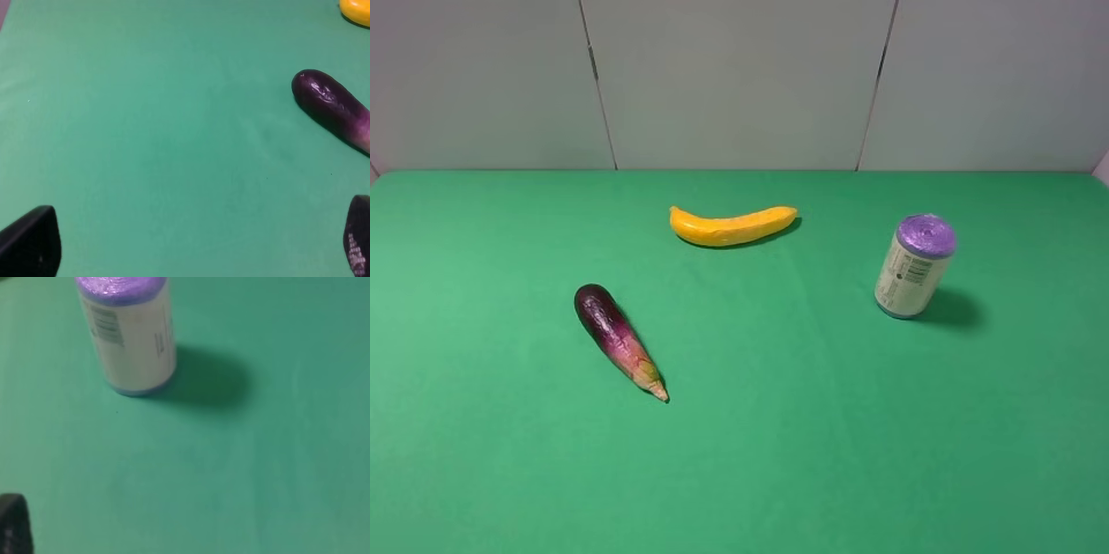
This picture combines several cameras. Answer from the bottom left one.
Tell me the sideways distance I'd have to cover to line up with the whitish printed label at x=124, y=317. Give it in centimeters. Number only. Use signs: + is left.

+6.5

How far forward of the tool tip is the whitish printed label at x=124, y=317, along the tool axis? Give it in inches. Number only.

10.2

